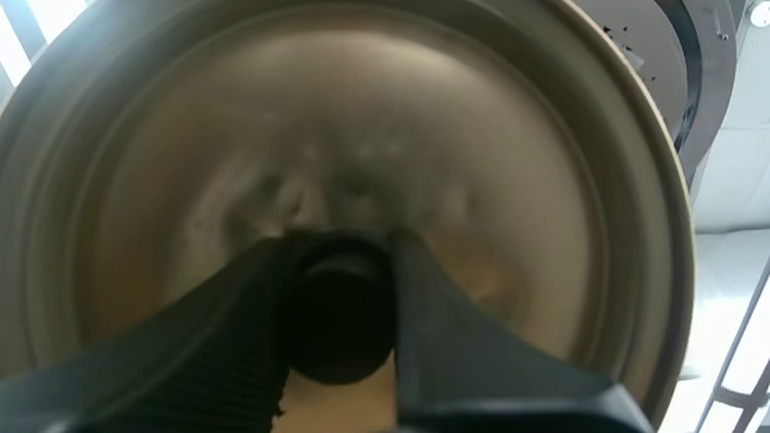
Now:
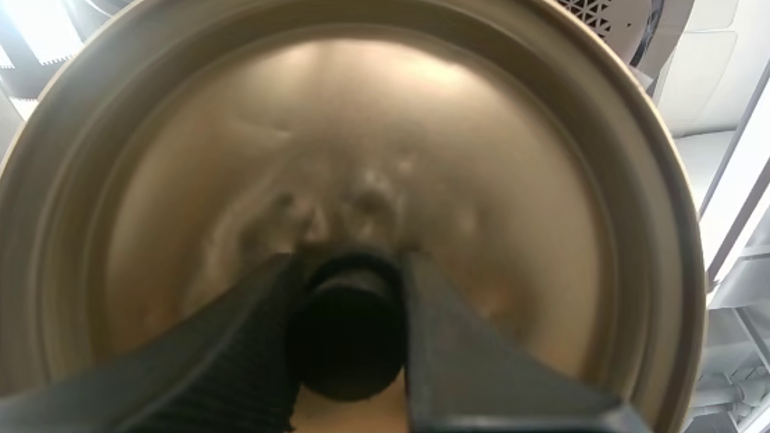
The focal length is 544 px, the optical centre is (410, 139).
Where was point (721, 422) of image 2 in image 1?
out of view
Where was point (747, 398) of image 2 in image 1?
out of view
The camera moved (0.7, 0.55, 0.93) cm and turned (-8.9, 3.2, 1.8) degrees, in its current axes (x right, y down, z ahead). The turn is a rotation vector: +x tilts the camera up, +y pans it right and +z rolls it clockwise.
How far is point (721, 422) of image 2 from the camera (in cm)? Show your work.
In image 1: out of view, so can't triangulate
Depth by eye ~ 307.5 cm
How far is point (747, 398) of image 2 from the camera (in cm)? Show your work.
In image 1: out of view, so can't triangulate
Depth by eye ~ 292.2 cm
